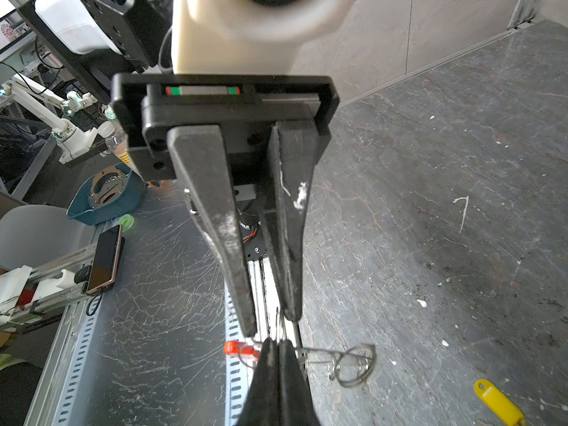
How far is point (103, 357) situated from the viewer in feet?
1.598

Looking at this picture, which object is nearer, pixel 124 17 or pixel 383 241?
pixel 124 17

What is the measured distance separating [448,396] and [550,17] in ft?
2.659

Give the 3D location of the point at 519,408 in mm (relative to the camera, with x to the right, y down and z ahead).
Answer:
(268, 208, 278)

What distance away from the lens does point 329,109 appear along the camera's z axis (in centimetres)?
12.6

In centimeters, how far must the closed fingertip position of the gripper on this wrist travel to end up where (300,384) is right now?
2.6

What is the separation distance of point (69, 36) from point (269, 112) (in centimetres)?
23.4

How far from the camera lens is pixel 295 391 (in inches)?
2.61

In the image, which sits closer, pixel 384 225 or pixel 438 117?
pixel 384 225

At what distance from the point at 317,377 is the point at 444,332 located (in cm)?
35.4

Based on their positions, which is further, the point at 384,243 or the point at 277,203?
the point at 384,243

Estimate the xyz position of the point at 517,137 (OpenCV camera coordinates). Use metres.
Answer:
(0.423, -0.129, 0.442)

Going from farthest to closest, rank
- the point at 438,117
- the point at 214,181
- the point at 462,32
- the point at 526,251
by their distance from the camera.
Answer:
1. the point at 462,32
2. the point at 438,117
3. the point at 526,251
4. the point at 214,181

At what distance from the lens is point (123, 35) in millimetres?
158

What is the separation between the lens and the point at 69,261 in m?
0.655

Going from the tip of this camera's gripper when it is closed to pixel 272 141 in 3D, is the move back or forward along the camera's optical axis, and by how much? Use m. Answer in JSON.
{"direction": "forward", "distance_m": 0.020}

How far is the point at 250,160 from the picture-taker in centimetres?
13.2

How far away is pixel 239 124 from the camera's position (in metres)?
0.104

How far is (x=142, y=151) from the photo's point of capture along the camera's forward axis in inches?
4.58

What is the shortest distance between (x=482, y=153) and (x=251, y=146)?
0.510m

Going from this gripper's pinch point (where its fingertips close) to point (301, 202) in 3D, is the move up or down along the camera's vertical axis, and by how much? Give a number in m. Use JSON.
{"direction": "up", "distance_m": 0.055}

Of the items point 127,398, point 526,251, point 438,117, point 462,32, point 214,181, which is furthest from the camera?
point 462,32

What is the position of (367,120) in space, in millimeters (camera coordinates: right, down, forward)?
(204, -213, 589)

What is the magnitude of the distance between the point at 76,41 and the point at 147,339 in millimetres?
473

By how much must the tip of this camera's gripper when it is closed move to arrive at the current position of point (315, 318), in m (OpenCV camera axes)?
(0.054, 0.113, 0.301)

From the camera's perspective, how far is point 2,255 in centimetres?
76.2

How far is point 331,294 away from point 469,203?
275 mm
